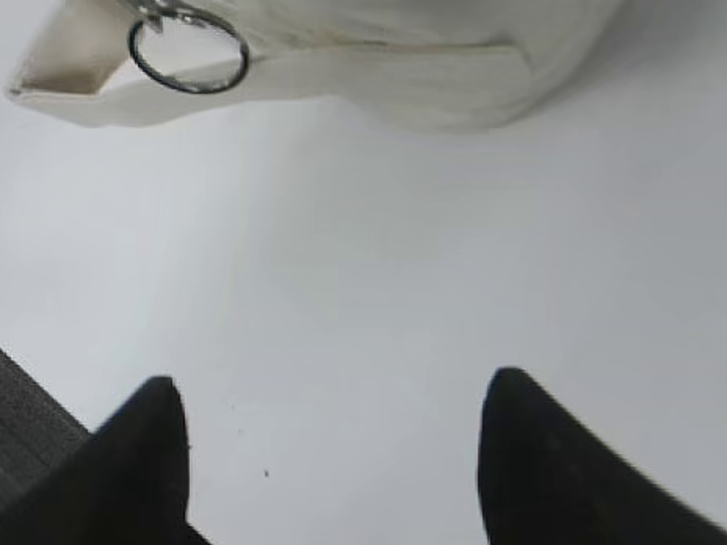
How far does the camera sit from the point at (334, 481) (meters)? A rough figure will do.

The camera is 0.25 m from the point at (334, 481).

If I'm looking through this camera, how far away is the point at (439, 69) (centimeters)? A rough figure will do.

It's roughly 19 cm from the lens.

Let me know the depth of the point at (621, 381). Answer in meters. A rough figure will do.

Around 0.22 m.

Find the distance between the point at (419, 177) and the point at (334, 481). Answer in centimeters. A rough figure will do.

10 cm or so.

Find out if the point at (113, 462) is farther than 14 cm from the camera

no

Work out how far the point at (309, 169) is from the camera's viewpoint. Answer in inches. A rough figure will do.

The depth is 10 in.

